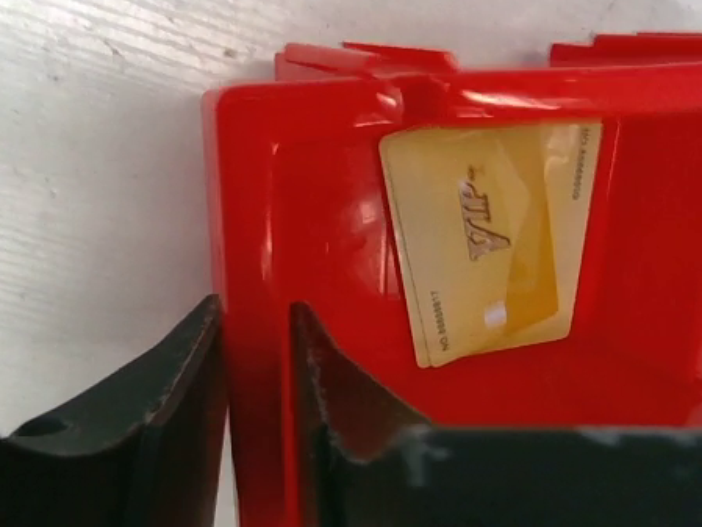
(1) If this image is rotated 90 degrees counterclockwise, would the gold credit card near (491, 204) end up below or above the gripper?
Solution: Above
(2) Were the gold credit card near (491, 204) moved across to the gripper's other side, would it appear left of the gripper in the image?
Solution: Yes
